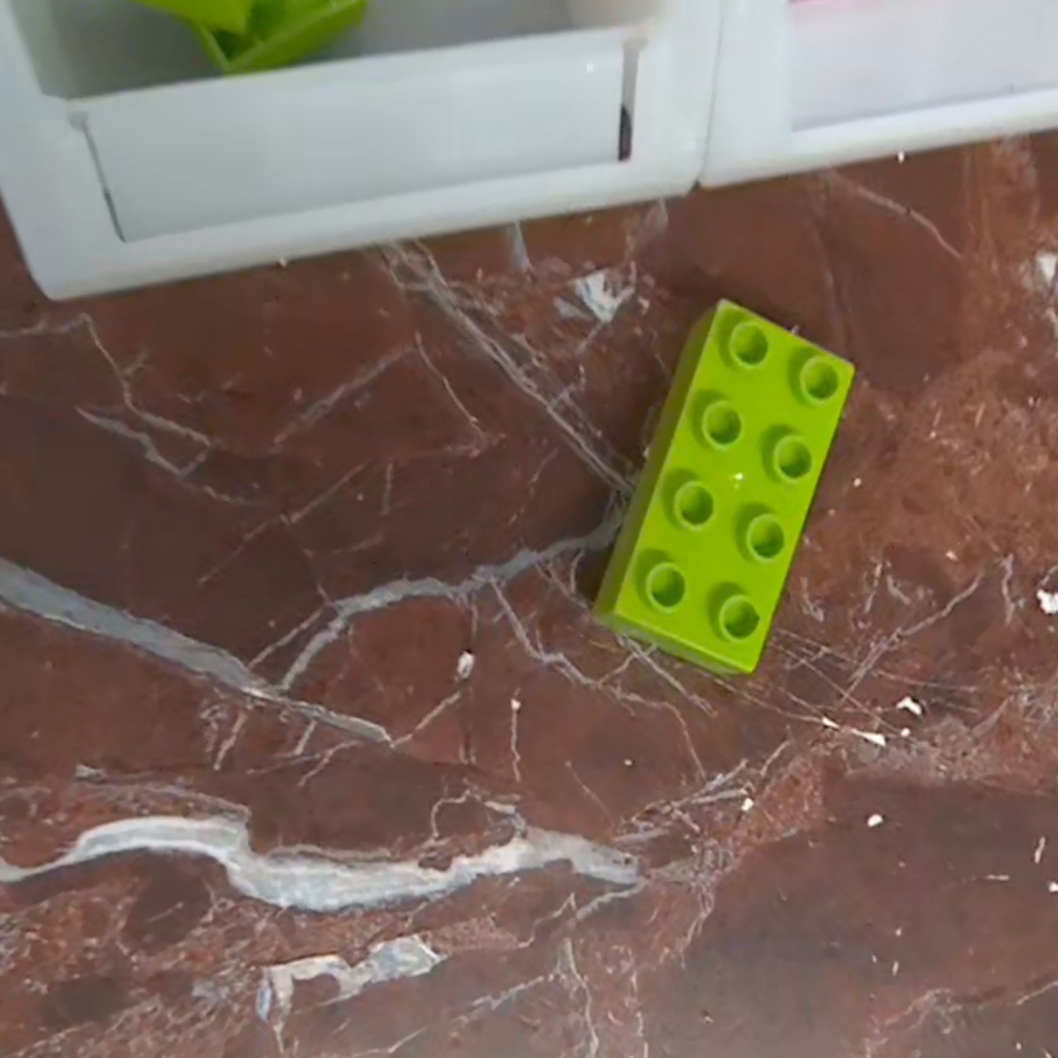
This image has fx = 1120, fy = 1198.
> The gripper's maximum opening is 7 cm. Is the lime green studded plastic brick near (716, 519) too wide to go between the fingers? (Y/N)
N
> Give the horizontal direction the lime green studded plastic brick near (716, 519) has to move in to be centred in the image.
left
